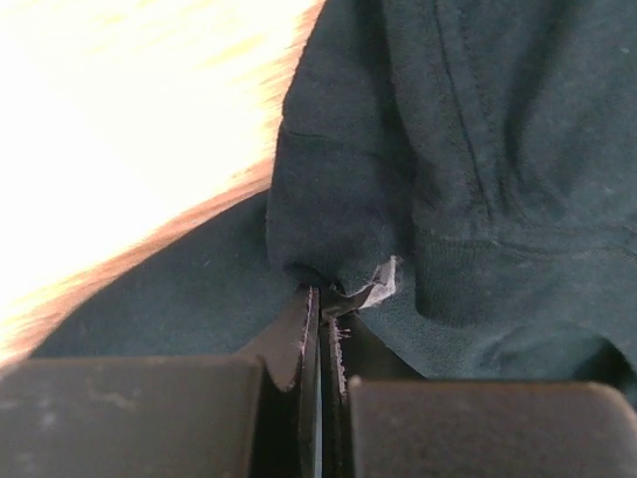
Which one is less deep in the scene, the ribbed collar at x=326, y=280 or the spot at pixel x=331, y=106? the spot at pixel x=331, y=106
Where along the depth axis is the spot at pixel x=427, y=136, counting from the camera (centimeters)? around 11.4 cm
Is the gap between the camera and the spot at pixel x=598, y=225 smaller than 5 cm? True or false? false
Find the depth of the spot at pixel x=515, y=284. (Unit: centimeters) around 13.2 cm
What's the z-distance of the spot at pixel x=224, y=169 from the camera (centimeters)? around 14.2 cm
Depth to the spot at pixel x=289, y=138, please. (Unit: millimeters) around 131 mm
